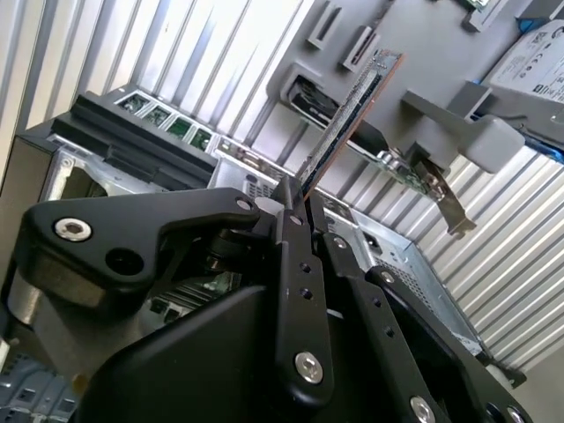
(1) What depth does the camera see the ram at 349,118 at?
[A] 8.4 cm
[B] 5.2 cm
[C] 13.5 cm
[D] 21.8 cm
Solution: [C]
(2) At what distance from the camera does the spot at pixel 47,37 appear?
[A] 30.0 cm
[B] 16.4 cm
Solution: [A]
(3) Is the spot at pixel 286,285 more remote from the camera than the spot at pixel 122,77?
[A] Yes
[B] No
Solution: [B]
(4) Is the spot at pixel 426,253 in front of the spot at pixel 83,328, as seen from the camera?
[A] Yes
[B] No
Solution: [B]
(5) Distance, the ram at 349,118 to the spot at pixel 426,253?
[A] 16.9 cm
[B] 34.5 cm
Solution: [B]
